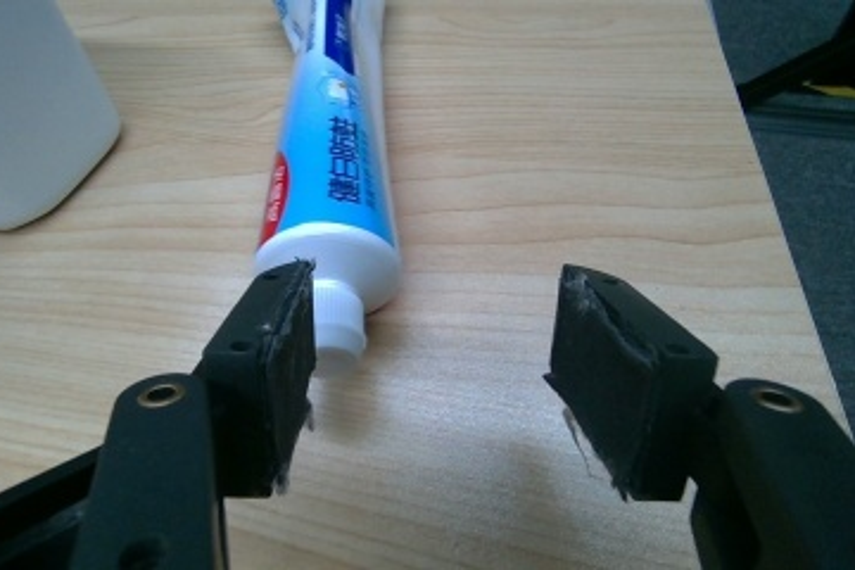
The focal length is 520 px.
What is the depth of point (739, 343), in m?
0.14
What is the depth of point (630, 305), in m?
0.08
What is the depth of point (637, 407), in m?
0.07
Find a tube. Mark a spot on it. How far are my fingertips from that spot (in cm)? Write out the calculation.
Where the fingertips would meet: pixel (434, 314), depth ≈ 11.2 cm
Tube: pixel (328, 212), depth ≈ 12.0 cm
Forward = object depth - fingertip depth = 12.0 - 11.2 = 0.8 cm
Right of the fingertips ≈ -2.4 cm
Down from the fingertips ≈ -2.3 cm
Distance = sqrt(forward^2 + right^2 + down^2) = sqrt(0.8^2 + (-2.4)^2 + (-2.3)^2) = 3.4 cm
